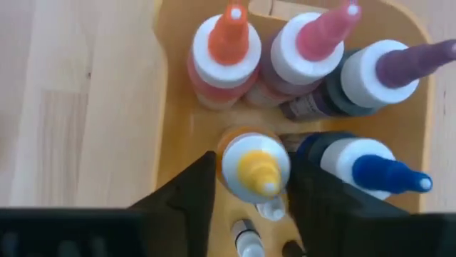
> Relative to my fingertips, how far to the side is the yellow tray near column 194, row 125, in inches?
About 1.4 in left, I think.
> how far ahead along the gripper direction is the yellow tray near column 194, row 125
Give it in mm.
Still 73 mm.
